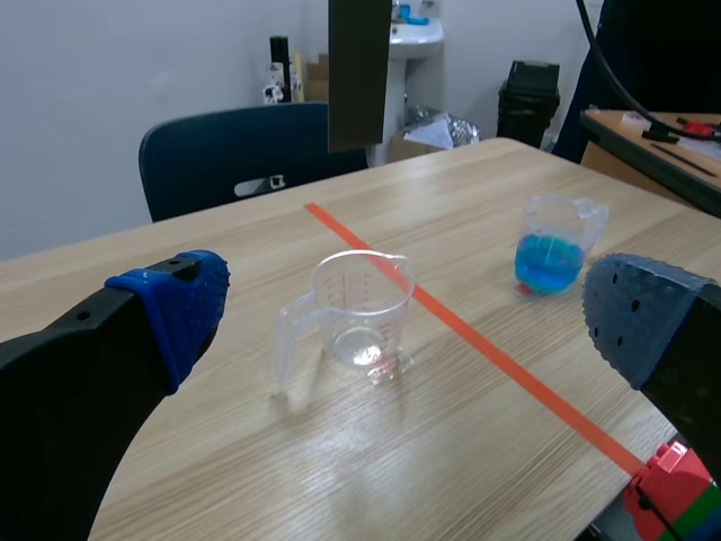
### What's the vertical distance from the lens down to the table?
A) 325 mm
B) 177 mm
A

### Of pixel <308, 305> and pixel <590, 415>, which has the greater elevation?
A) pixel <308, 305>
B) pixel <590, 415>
A

